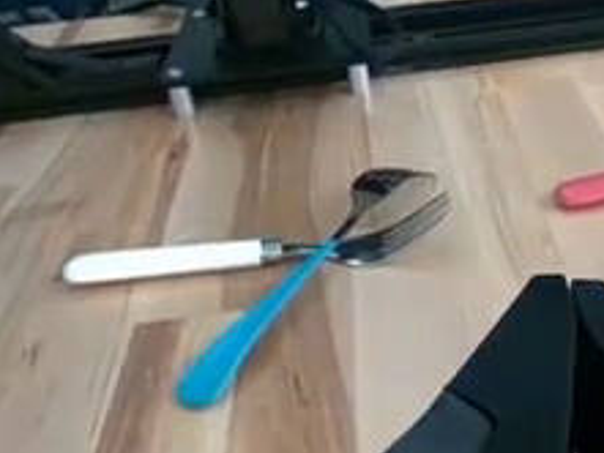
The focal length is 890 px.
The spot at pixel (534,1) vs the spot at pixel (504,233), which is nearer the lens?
spot at pixel (504,233)
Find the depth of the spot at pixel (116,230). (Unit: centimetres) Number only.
44.8
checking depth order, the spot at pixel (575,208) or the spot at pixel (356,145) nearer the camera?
spot at pixel (575,208)
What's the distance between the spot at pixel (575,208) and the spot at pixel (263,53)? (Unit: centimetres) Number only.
24.4
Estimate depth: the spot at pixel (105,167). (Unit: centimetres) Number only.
50.7
